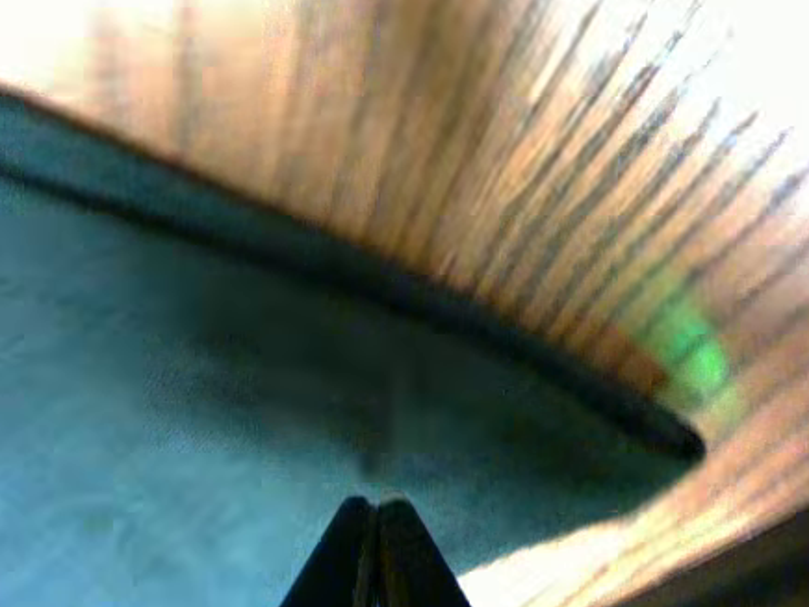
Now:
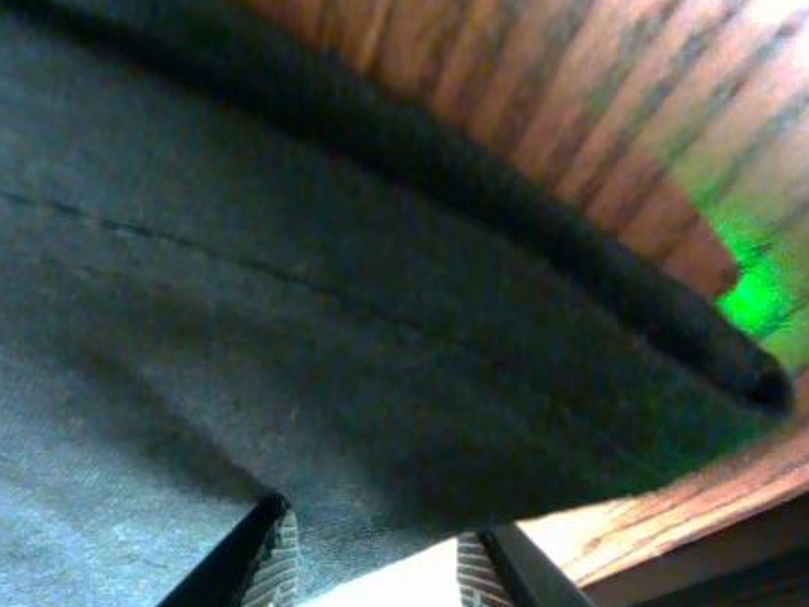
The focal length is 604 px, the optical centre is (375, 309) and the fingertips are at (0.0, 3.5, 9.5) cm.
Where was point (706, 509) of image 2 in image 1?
[685, 540]
